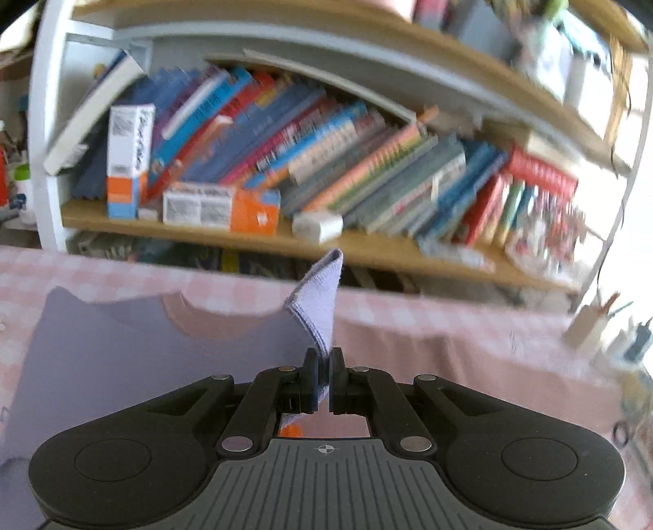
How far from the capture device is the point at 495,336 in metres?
0.351

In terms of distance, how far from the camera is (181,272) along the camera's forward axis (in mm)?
324

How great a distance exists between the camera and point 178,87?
0.297 metres

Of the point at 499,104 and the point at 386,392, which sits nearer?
the point at 386,392

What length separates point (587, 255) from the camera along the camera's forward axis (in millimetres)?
449

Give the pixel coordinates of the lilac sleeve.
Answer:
[319, 303]

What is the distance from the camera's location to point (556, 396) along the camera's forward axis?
0.847 ft

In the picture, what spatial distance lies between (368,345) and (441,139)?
0.307 metres

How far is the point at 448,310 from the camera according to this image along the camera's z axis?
38.3 cm

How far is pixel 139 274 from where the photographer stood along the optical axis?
0.303 meters

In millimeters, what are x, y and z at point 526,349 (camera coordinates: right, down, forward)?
(268, 93, 339)

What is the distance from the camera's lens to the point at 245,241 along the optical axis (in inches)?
13.85

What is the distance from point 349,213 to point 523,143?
12.39 inches

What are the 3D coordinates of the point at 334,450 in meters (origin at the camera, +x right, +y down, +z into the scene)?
(0.001, 0.036, 0.058)

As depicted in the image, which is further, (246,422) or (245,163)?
(245,163)

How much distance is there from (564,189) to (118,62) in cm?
73.6

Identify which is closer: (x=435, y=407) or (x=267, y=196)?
(x=435, y=407)

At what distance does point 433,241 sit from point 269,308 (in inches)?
11.01
